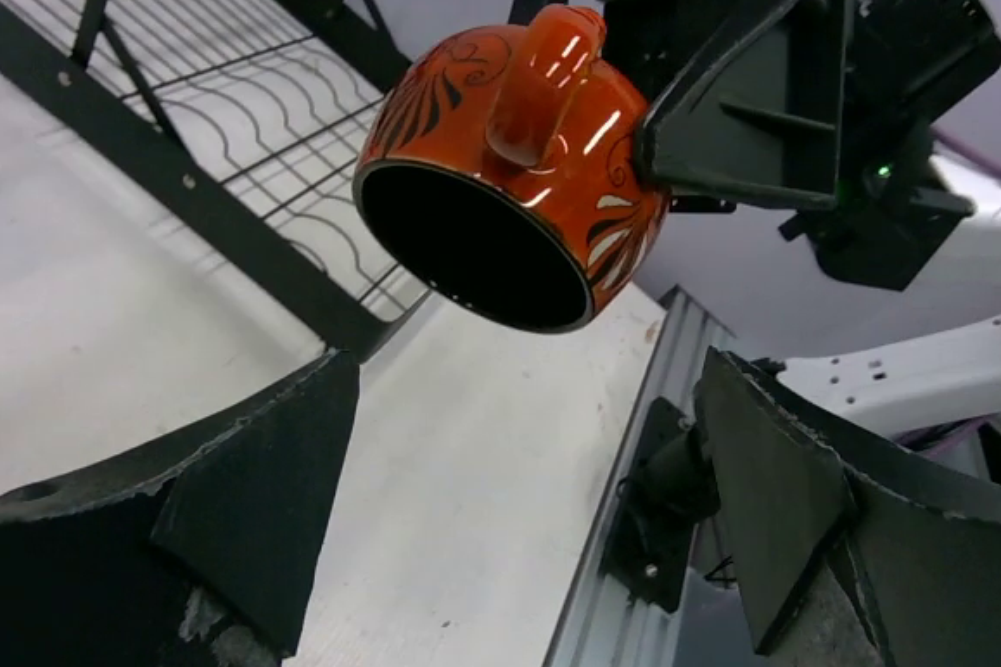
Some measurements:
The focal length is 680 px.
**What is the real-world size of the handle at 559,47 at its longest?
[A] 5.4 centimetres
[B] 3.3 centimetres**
[B] 3.3 centimetres

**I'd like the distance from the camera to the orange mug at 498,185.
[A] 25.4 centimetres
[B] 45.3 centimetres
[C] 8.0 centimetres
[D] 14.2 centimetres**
[D] 14.2 centimetres

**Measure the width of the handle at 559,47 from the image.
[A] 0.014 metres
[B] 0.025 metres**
[A] 0.014 metres

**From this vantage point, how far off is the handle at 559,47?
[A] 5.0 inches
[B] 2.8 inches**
[A] 5.0 inches

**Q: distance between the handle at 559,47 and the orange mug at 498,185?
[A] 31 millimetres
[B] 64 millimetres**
[A] 31 millimetres

